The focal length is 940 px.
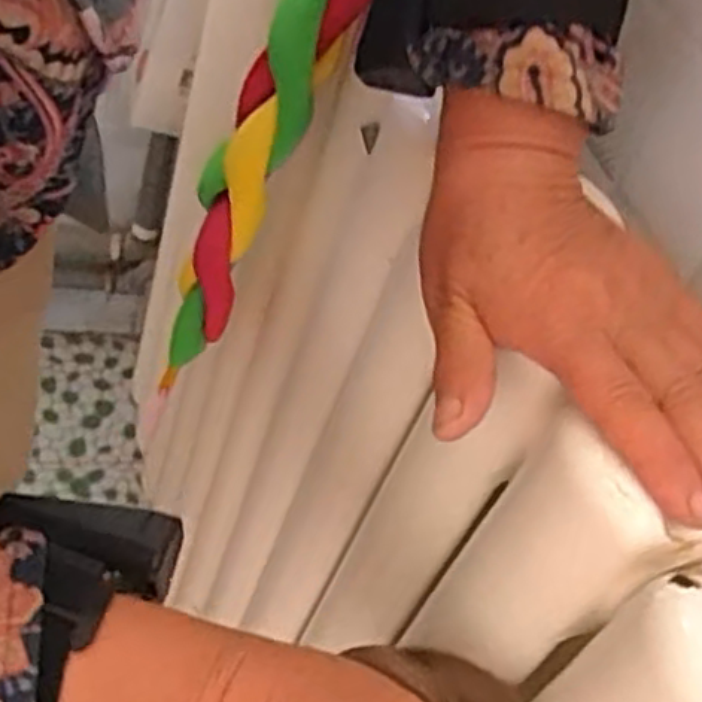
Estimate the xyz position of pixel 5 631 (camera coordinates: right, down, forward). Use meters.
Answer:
(-0.106, 0.086, 0.281)

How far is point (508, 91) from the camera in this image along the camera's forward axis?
32.8cm

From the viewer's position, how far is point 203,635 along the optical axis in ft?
1.01

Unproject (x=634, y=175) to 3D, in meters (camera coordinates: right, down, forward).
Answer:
(0.134, -0.083, 0.453)

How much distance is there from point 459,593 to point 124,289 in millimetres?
1100

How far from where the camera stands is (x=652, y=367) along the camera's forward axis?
0.31m

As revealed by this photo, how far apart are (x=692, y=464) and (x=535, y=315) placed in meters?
0.07

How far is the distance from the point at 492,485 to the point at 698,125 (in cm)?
18.2

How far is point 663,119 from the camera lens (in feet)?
1.42

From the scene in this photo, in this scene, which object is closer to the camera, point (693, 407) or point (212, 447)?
point (693, 407)

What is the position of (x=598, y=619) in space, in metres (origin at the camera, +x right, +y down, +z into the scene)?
(0.085, 0.093, 0.320)

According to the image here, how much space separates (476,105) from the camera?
34.0cm

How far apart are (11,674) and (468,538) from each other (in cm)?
18.4

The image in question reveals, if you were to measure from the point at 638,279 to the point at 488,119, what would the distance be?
0.252ft

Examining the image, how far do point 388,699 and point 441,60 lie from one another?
22.1 cm

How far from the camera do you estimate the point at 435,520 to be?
1.357 ft

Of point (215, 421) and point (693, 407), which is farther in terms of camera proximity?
point (215, 421)

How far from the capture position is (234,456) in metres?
0.70

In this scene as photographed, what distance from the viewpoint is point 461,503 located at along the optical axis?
39.3 centimetres

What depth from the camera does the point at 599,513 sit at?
0.976 feet

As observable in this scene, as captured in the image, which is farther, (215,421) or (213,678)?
(215,421)
